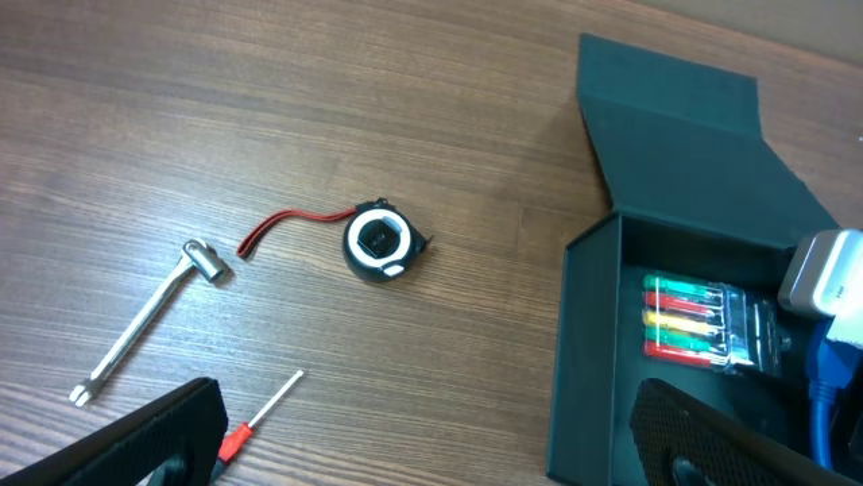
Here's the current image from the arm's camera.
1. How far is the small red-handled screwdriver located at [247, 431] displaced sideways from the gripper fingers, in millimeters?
left: 122 mm
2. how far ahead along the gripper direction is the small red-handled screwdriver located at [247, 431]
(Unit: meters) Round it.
0.13 m
